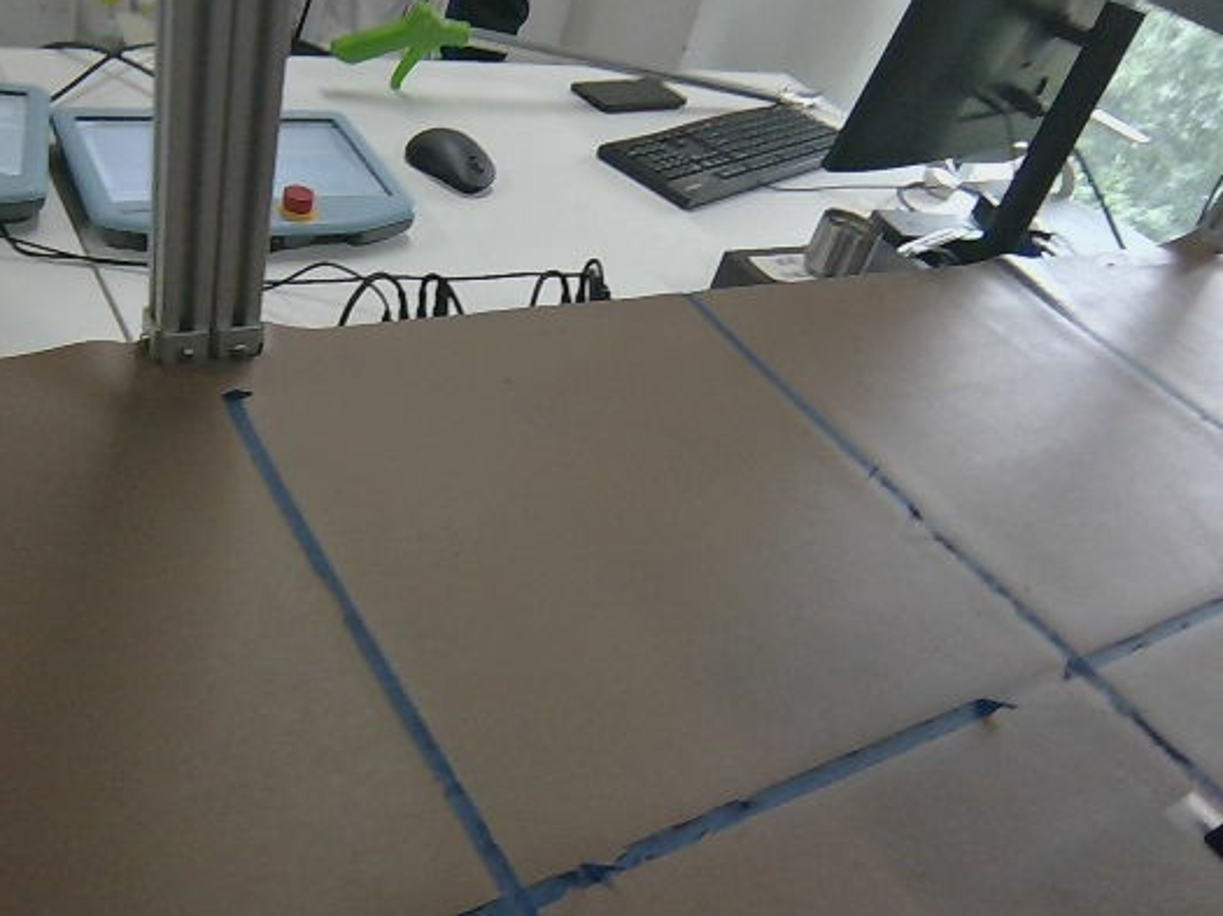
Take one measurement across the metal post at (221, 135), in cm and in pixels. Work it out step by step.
Real size: about 6.2 cm
Opposite edges: (156, 133), (275, 138)
Size in the image = sqrt((275 - 156)^2 + (138 - 133)^2) = 119 px
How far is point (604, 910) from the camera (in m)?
0.449
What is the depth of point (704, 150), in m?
1.362
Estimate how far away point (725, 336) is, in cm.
84.0
